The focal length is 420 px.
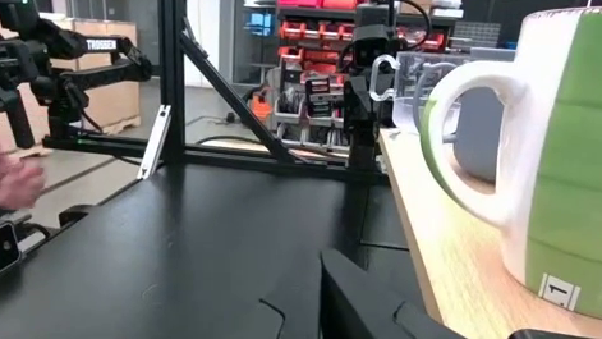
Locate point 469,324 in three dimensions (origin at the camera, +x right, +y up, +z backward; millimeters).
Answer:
(60, -55, -148)

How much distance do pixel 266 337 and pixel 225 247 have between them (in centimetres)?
47.2

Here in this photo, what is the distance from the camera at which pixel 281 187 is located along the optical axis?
0.735 metres

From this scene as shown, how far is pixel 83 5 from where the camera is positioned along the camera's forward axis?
14.341 feet

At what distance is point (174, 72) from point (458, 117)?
21.47 inches

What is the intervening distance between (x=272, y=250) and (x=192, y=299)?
5.34 inches

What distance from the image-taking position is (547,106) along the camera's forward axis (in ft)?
0.473

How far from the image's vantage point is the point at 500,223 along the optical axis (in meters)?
0.176

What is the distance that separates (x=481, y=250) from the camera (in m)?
0.205

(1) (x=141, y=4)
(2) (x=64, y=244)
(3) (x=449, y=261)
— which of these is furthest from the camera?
(1) (x=141, y=4)

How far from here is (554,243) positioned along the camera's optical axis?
152 mm

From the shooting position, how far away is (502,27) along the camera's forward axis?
126.27 inches

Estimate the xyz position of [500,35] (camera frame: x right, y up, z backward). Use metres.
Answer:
(1.466, 0.985, -3.208)

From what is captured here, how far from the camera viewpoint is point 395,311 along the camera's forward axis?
7.0cm

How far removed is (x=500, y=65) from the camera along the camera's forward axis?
163 mm

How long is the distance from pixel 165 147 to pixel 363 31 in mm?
427

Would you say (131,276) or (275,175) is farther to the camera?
(275,175)

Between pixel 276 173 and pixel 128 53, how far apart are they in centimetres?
36.4

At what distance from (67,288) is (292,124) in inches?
68.06

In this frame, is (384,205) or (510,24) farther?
(510,24)

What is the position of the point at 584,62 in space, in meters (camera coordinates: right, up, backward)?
(0.085, 0.032, -0.132)

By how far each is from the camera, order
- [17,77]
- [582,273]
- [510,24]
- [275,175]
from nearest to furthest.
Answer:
1. [582,273]
2. [17,77]
3. [275,175]
4. [510,24]

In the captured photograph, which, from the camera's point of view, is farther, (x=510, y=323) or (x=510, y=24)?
(x=510, y=24)
